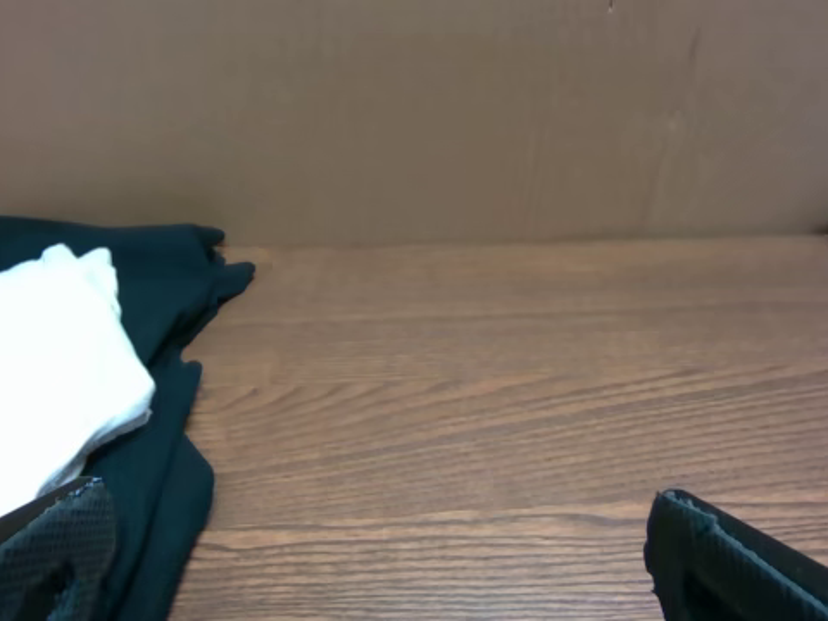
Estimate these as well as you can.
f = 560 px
[request] What is the fingertip distance to the black garment at (x=178, y=278)?
[reply] 0.42m
